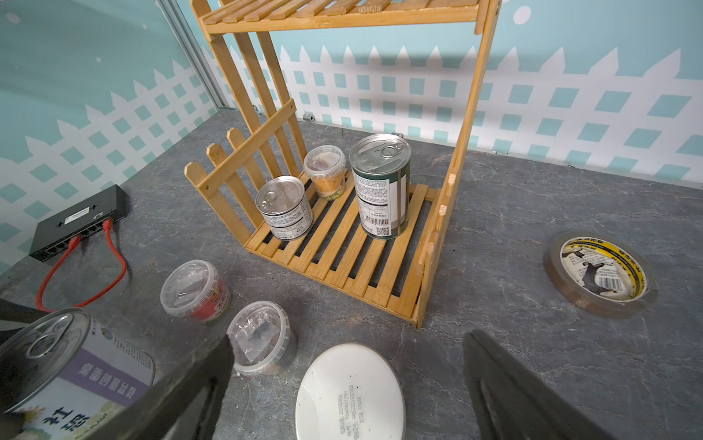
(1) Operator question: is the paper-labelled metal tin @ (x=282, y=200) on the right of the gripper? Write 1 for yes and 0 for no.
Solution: 0
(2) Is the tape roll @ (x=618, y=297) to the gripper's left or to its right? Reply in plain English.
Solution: The lateral correction needed for the tape roll @ (x=618, y=297) is to the right.
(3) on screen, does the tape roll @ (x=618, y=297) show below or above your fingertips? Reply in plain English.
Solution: The tape roll @ (x=618, y=297) appears above the fingertips in the 2D image.
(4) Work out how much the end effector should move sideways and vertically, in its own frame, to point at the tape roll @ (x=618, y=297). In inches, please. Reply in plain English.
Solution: The in-plane displacement from the gripper axis to the tape roll @ (x=618, y=297) amounts to 12.5 inches right and 4.8 inches down.
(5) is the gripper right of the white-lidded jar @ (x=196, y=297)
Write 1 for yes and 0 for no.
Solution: 1
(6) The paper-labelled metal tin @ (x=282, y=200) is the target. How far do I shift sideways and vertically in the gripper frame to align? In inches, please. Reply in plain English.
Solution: To line the gripper up with the paper-labelled metal tin @ (x=282, y=200) in its own frame, it should move 4.0 inches left and 2.5 inches down.
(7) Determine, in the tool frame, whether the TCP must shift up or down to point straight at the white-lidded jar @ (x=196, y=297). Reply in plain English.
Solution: In the tool frame, pointing straight at the white-lidded jar @ (x=196, y=297) requires the gripper to move down.
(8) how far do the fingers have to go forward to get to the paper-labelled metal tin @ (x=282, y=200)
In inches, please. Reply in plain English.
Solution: The fingertips would draw even with the paper-labelled metal tin @ (x=282, y=200) after a forward move of 11.0 inches.
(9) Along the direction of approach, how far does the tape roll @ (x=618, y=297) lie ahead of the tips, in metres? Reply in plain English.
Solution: The forward distance from the fingertips along the tool axis to the tape roll @ (x=618, y=297) is 0.156 metres.
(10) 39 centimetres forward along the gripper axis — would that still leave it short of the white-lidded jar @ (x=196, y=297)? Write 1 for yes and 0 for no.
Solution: 0
